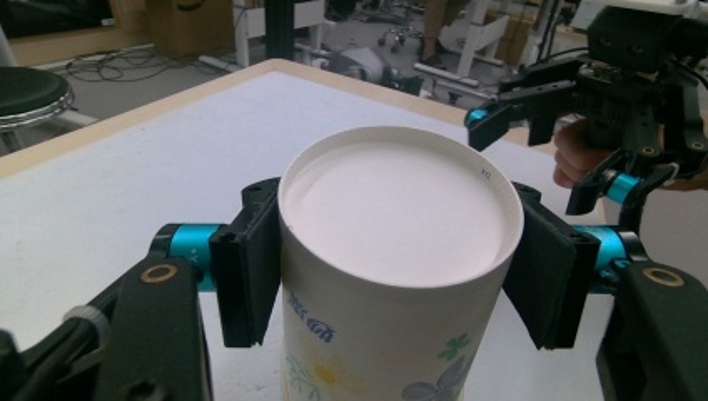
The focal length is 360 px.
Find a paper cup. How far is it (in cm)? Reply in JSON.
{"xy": [401, 214], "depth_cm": 8.6}
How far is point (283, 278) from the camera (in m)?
0.091
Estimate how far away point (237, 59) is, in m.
2.199
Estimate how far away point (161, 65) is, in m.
2.226
